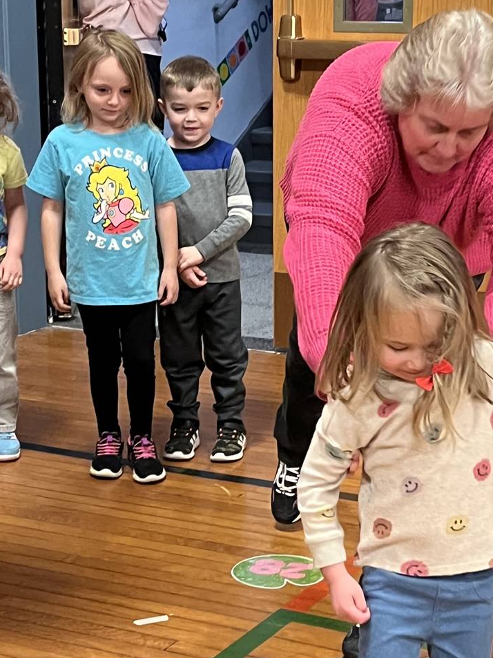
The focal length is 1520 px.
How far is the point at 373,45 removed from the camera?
2.91 m

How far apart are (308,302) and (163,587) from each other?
1174 millimetres

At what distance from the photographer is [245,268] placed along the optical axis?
703 centimetres

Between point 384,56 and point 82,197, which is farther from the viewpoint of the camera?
point 82,197

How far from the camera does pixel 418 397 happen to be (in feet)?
6.90

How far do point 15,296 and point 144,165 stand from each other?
1392mm

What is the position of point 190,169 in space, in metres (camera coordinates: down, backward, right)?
(-0.45, -4.34, -0.16)

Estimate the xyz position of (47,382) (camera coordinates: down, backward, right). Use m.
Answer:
(0.18, -5.20, -0.68)

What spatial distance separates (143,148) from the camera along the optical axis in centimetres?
415

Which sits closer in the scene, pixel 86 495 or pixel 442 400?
pixel 442 400

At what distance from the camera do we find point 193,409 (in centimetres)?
444

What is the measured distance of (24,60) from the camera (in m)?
5.72

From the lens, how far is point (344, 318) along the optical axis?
2090 millimetres

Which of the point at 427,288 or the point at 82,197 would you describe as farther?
the point at 82,197

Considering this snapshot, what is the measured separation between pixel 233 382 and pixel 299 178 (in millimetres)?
1761

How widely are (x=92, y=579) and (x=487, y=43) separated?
1.72 m

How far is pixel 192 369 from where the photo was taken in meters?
4.39

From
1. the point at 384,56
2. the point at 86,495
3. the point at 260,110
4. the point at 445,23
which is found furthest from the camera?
the point at 260,110

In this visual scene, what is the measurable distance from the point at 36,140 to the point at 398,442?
3918mm

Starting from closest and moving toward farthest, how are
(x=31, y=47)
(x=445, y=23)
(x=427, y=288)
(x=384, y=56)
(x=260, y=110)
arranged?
(x=427, y=288) → (x=445, y=23) → (x=384, y=56) → (x=31, y=47) → (x=260, y=110)

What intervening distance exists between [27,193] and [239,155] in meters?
1.61

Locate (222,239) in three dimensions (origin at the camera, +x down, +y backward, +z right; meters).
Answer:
(-0.25, -4.26, -0.07)

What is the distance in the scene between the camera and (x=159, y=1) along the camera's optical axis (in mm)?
6172
